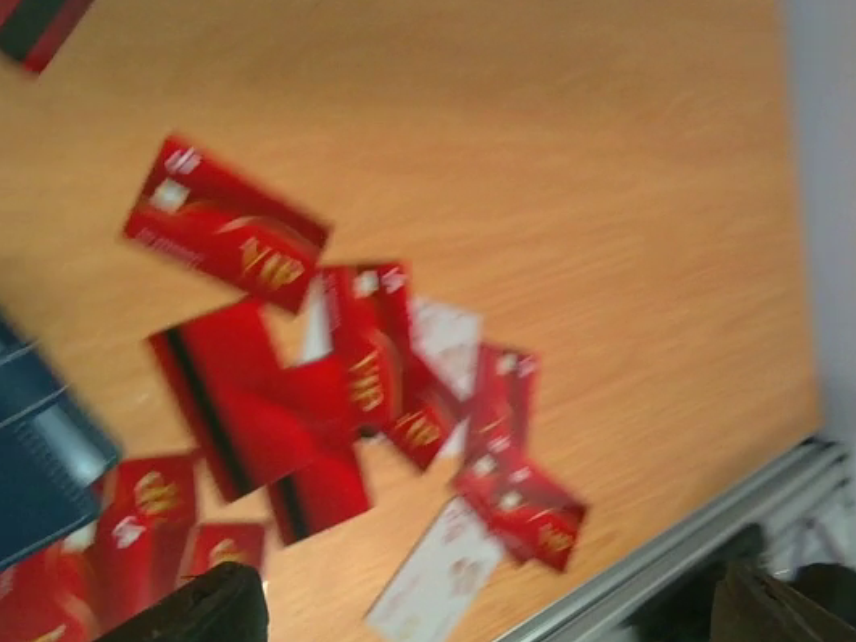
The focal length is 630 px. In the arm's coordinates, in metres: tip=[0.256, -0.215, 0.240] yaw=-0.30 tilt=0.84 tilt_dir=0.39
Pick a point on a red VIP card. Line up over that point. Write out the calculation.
Red VIP card: pixel (197, 212)
Going straight down, the gripper lands at: (140, 467)
Error right in the picture ≈ 0.019 m
Error up in the picture ≈ 0.115 m
Picture right, in the arm's axes = (cos(yaw), sin(yaw)) = (cos(-0.30), sin(-0.30)) = (0.955, -0.296)
Picture up, in the arm's axes = (-sin(yaw), cos(yaw)) = (0.296, 0.955)
Move = error right × picture right + error up × picture up = 0.019 × (0.955, -0.296) + 0.115 × (0.296, 0.955) = (0.052, 0.104) m
New position = tip + move = (0.256, -0.215) + (0.052, 0.104) = (0.308, -0.111) m
Distance to move = √(0.052² + 0.104²) = 0.116 m
Lined up before the move (within 0.02 m)? 0.116 ≥ 0.02, so no
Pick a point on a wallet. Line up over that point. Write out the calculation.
Wallet: pixel (41, 449)
Going straight down, the gripper lands at: (140, 467)
Error right in the picture ≈ -0.040 m
Error up in the picture ≈ 0.012 m
Picture right, in the arm's axes = (cos(yaw), sin(yaw)) = (cos(-0.30), sin(-0.30)) = (0.955, -0.296)
Picture up, in the arm's axes = (-sin(yaw), cos(yaw)) = (0.296, 0.955)
Move = error right × picture right + error up × picture up = -0.040 × (0.955, -0.296) + 0.012 × (0.296, 0.955) = (-0.035, 0.023) m
New position = tip + move = (0.256, -0.215) + (-0.035, 0.023) = (0.221, -0.192) m
Distance to move = √((-0.035)² + 0.023²) = 0.042 m
Lined up before the move (within 0.02 m)? 0.042 ≥ 0.02, so no
